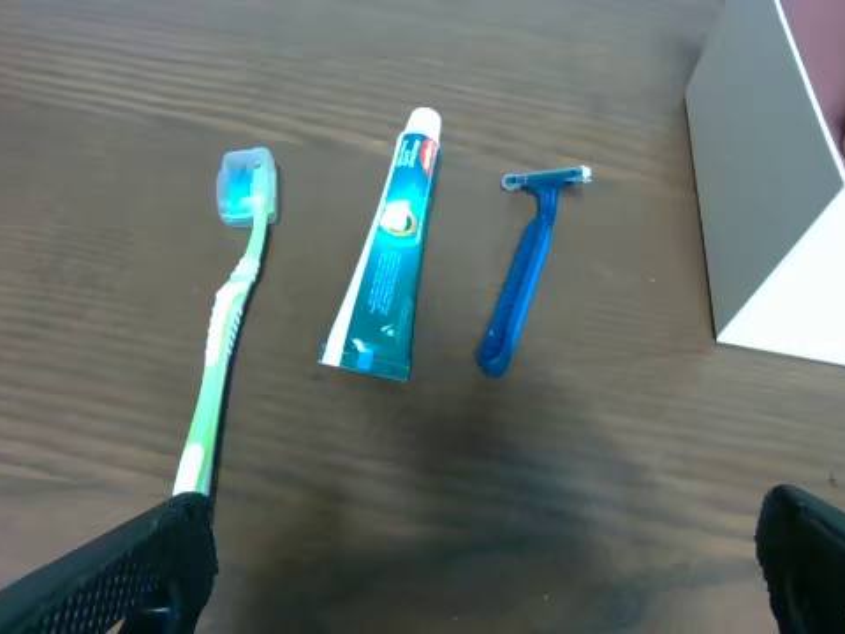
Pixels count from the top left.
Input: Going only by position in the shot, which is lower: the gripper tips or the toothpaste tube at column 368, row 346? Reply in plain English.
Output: In the shot, the gripper tips appear lower than the toothpaste tube at column 368, row 346.
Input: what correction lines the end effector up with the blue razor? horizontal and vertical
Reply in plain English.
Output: 3.2 cm right and 0.7 cm up in the gripper's own frame.
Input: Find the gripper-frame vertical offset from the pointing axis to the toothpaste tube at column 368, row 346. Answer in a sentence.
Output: For the arm to point straight at the toothpaste tube at column 368, row 346, its up/down shift in the tool frame is 3.4 cm down.
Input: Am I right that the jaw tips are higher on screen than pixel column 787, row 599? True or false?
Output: True.
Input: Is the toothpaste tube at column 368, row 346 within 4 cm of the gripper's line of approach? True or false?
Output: false
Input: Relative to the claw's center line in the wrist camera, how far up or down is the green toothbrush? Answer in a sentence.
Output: Moving 1.7 cm up aligns it.
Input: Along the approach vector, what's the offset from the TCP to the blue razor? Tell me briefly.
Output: 21.6 cm along the approach axis.
